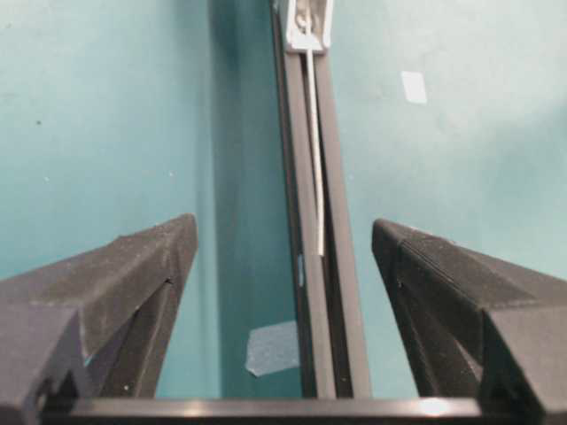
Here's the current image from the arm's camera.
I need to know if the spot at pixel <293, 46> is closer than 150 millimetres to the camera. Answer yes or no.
No
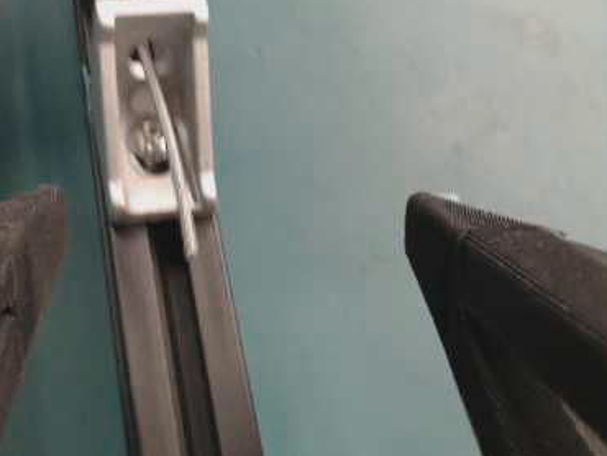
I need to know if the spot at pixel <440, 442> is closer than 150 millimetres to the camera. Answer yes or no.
No
